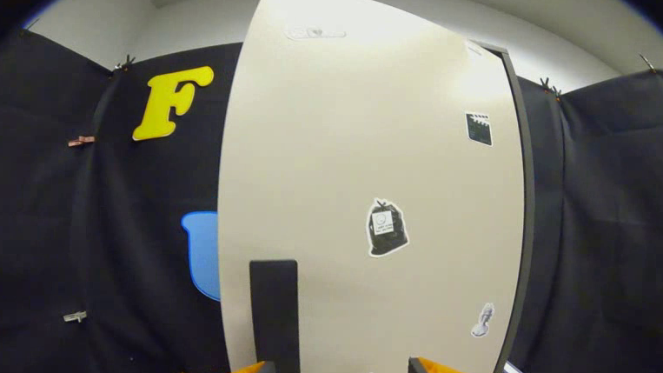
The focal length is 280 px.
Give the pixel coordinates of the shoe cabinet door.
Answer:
[372, 224]

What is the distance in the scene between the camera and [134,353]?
0.622 metres

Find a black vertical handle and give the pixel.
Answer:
(275,333)

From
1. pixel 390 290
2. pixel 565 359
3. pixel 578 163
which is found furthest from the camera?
pixel 578 163

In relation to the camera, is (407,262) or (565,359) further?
(565,359)

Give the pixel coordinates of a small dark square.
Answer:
[477,128]

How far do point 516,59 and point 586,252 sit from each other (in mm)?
812

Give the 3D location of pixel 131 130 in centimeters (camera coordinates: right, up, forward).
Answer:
(-65.6, 25.5, 76.8)

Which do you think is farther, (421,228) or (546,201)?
(546,201)

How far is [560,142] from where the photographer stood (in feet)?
2.375

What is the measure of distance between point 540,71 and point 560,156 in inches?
16.17

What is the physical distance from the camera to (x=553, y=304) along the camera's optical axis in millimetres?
631

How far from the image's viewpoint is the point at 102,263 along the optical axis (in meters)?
0.670

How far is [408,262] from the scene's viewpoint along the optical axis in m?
0.250

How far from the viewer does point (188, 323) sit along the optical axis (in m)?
0.657

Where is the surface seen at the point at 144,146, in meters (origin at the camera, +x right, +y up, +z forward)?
(-0.580, 0.179, 0.756)

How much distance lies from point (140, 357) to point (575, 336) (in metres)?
1.455

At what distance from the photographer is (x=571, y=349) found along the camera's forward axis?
0.510 m

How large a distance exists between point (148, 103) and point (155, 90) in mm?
54

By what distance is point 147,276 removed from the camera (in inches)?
26.67
